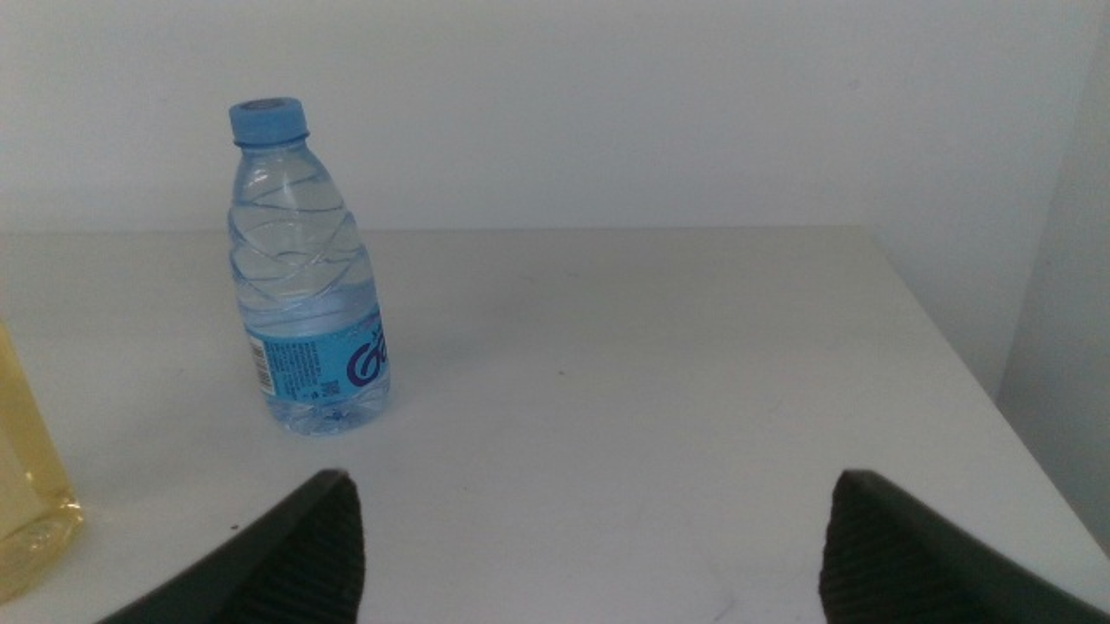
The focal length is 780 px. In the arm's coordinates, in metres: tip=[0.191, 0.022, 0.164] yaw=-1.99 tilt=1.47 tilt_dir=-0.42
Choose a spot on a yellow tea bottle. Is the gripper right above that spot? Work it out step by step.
Yellow tea bottle: at (40, 512)
Going straight down, the gripper lands: below the image
Error right in the image ≈ -0.225 m
Error up in the image ≈ 0.164 m
Image right, in the arm's axes = (cos(yaw), sin(yaw)) = (cos(-1.99), sin(-1.99)) = (-0.407, -0.913)
Image up, in the arm's axes = (-sin(yaw), cos(yaw)) = (0.913, -0.407)
Move = error right × image right + error up × image up = -0.225 × (-0.407, -0.913) + 0.164 × (0.913, -0.407) = (0.241, 0.139) m
Target = tip + move = (0.191, 0.022) + (0.241, 0.139) = (0.432, 0.161) m
Length of the move = √(0.241² + 0.139²) = 0.278 m
Lined up (within 0.02 m)? 0.278 ≥ 0.02, so no
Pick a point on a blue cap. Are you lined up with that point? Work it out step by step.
Blue cap: at (267, 120)
Going straight down, the gripper lands: below the image
Error right in the image ≈ -0.130 m
Error up in the image ≈ 0.247 m
Image right, in the arm's axes = (cos(yaw), sin(yaw)) = (cos(-1.99), sin(-1.99)) = (-0.407, -0.913)
Image up, in the arm's axes = (-sin(yaw), cos(yaw)) = (0.913, -0.407)
Move = error right × image right + error up × image up = -0.130 × (-0.407, -0.913) + 0.247 × (0.913, -0.407) = (0.278, 0.018) m
Target = tip + move = (0.191, 0.022) + (0.278, 0.018) = (0.469, 0.040) m
Length of the move = √(0.278² + 0.018²) = 0.279 m
Lined up (within 0.02 m)? 0.279 ≥ 0.02, so no
